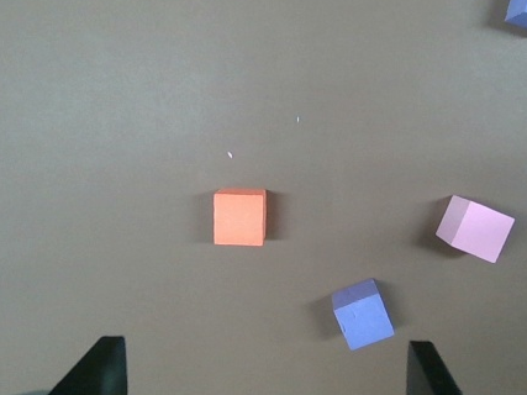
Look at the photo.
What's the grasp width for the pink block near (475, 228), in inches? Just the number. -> 3.2
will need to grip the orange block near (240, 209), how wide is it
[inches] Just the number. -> 2.4
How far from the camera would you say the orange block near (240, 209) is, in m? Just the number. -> 0.579
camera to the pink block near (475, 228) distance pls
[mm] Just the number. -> 579
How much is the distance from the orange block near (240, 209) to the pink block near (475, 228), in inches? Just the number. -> 11.3
